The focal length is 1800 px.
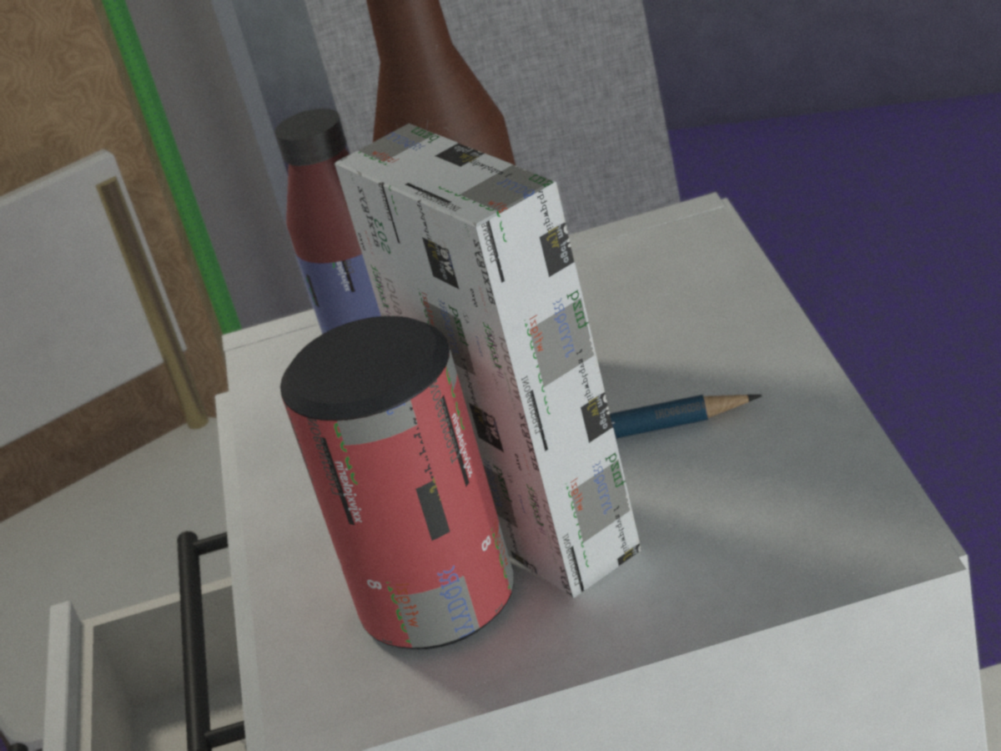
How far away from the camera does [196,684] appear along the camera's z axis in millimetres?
819

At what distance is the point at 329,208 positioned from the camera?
0.81 metres

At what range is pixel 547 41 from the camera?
229.8 cm

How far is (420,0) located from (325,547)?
23.9 cm

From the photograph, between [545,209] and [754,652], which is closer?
[545,209]

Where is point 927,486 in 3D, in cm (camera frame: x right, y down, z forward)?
(62.2, 16.2, 262.9)

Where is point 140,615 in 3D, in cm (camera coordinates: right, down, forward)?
(-20.1, 13.4, 100.9)

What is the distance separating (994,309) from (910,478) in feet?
7.60

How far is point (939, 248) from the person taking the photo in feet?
10.35

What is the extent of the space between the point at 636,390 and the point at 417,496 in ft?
0.63

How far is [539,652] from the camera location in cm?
70.6

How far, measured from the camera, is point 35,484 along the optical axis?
2.51 metres

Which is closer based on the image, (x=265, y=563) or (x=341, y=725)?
(x=341, y=725)

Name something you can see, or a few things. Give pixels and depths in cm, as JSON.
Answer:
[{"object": "box", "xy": [504, 337], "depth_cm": 65.9}]

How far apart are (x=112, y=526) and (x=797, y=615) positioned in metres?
1.61

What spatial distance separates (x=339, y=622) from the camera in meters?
0.75

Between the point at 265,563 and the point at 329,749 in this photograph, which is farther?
the point at 265,563

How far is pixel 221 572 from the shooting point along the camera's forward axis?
2.06 meters
